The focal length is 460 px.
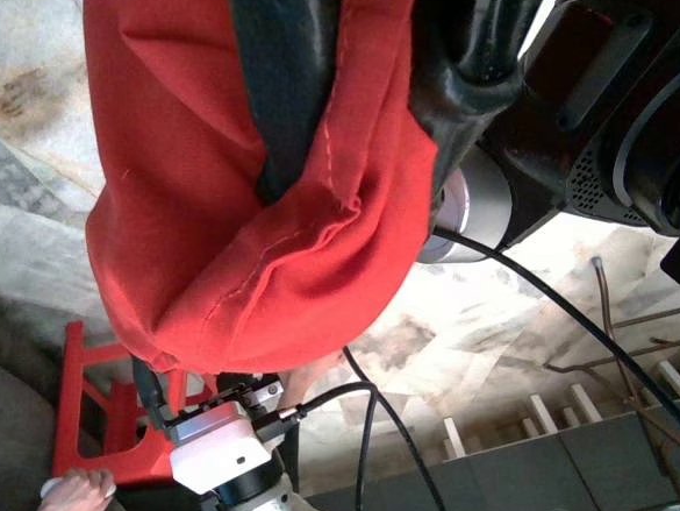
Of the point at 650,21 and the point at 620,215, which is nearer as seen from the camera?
the point at 650,21

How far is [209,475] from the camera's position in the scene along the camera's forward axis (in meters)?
0.253

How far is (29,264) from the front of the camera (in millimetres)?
1042

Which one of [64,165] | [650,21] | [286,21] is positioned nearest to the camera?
[286,21]

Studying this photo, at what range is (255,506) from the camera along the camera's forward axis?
28.5 centimetres

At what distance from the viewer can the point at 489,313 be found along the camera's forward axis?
1.520 m

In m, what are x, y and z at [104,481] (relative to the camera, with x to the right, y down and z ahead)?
(-0.426, 0.407, 0.810)

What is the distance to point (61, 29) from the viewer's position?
76.6cm

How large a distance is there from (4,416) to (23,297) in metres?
0.305

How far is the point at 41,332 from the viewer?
1.191 m

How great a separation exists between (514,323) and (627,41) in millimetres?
1510

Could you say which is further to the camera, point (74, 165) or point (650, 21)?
point (74, 165)

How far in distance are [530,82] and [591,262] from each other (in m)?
1.366

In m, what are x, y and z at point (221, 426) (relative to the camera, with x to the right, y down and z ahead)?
(-0.066, 0.095, 0.252)

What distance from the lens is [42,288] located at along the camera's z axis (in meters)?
1.093

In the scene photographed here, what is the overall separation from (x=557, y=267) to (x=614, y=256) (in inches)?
7.51

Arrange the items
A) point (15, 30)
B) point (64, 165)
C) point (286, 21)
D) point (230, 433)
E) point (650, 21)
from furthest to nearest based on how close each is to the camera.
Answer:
point (64, 165) → point (15, 30) → point (230, 433) → point (650, 21) → point (286, 21)

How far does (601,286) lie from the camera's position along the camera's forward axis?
147.7 centimetres

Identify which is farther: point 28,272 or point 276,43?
point 28,272

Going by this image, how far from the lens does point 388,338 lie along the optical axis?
1501 millimetres

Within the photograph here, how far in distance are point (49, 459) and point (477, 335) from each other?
1288 mm

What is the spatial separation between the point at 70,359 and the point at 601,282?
1.553 m

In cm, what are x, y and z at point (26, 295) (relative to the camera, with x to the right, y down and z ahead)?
(-76.5, 9.6, 109.7)
